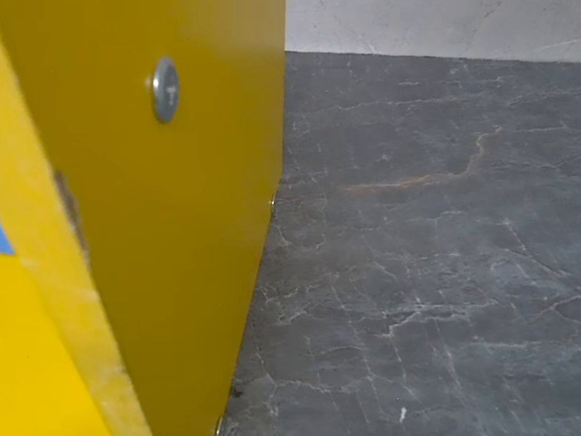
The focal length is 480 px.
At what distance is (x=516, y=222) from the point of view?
27.4 cm

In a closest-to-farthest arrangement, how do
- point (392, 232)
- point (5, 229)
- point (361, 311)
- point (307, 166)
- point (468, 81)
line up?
point (5, 229) < point (361, 311) < point (392, 232) < point (307, 166) < point (468, 81)

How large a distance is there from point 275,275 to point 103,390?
0.15m

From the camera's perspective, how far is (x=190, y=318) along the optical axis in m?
0.12

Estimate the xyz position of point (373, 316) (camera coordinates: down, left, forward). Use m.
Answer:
(0.044, -0.037, 0.226)

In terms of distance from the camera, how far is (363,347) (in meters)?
0.21

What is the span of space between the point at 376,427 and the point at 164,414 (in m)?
0.11

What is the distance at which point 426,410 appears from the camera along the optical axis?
0.19 m

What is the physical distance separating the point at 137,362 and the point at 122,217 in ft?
0.10

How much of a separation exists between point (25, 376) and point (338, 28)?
0.36 meters

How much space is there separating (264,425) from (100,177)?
0.14 m

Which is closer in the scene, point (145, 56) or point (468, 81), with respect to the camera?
point (145, 56)

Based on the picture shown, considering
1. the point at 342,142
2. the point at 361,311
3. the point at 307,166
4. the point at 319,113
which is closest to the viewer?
the point at 361,311

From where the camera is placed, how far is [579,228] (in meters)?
0.27

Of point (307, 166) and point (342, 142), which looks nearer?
point (307, 166)

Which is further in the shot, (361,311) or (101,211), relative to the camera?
(361,311)

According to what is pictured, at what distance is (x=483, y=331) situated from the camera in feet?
0.73

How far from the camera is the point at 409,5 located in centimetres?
42.3

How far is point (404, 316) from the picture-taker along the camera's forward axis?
0.743 ft

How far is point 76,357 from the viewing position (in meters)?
0.08

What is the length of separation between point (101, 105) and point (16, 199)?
1.7cm

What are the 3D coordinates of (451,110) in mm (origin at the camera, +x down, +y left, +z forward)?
(-67, -108, 353)

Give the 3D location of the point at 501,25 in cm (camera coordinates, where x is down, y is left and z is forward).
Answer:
(-14.4, -16.8, 42.7)
